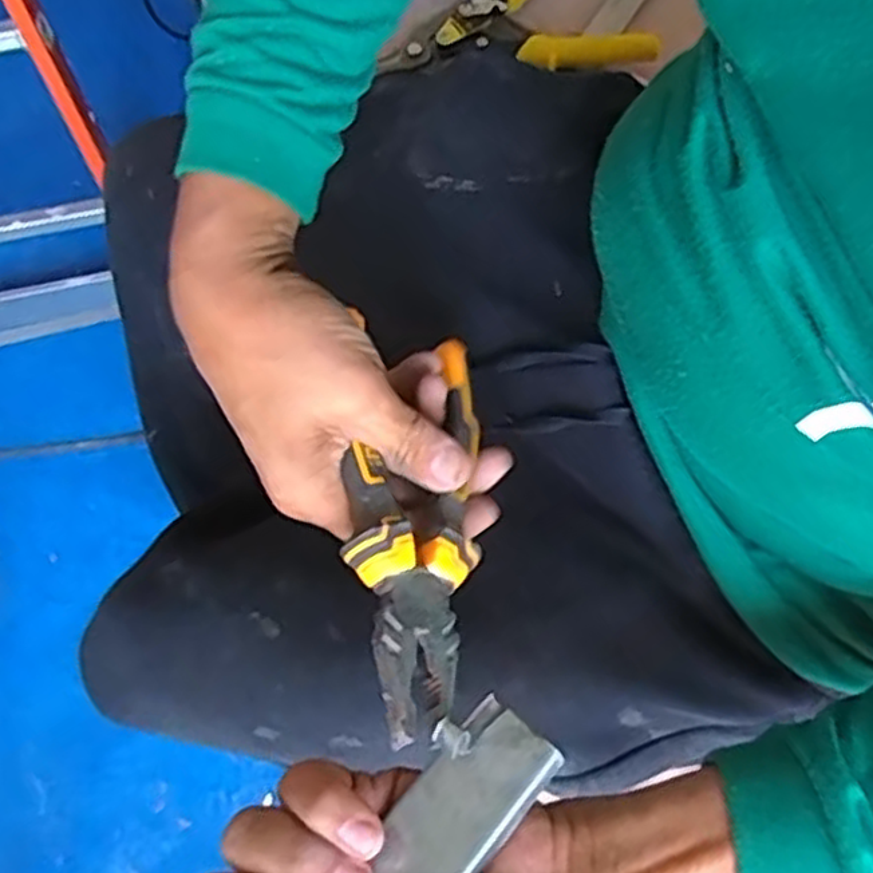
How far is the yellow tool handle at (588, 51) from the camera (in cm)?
68.9
